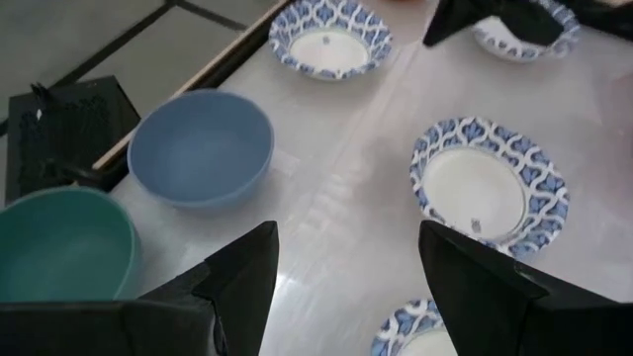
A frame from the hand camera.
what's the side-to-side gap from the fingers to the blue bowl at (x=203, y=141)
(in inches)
Close to 6.3 inches to the left.
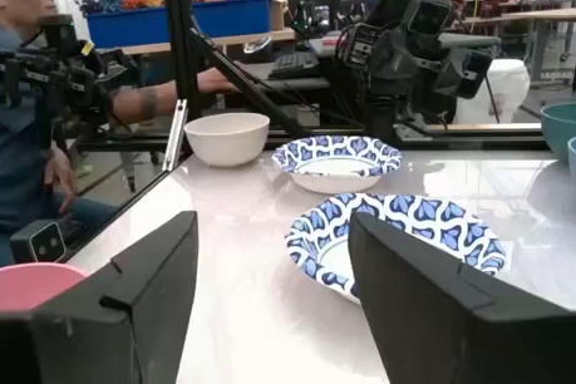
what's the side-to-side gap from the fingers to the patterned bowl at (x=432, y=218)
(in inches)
Close to 7.2 inches to the right.
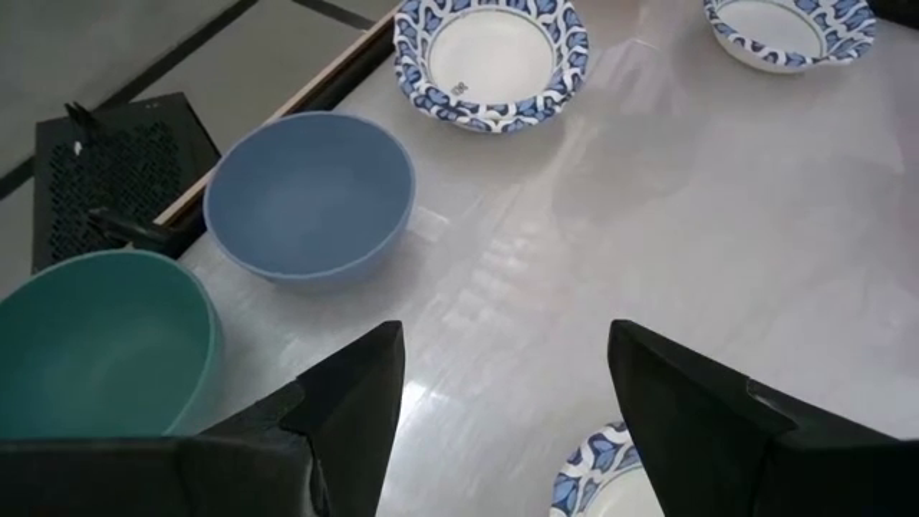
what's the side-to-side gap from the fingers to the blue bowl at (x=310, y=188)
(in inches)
Close to 5.7 inches to the left.
